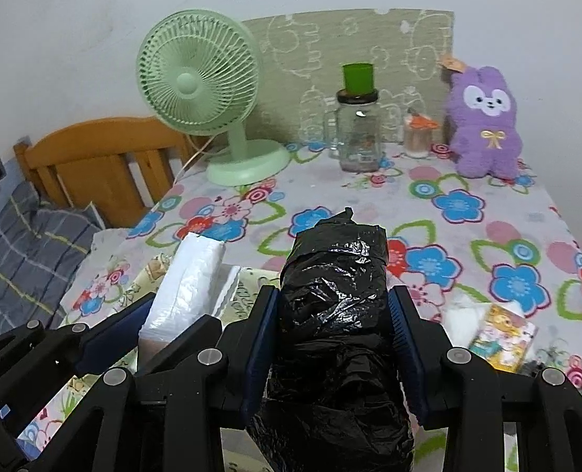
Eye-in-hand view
| viewer distance to the small printed packet near (501,339) | 22.0cm |
| the surface at (441,447) distance from lens | 20.1cm |
| the surface at (107,60) distance from lens | 66.3cm |
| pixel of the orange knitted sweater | no orange knitted sweater visible |
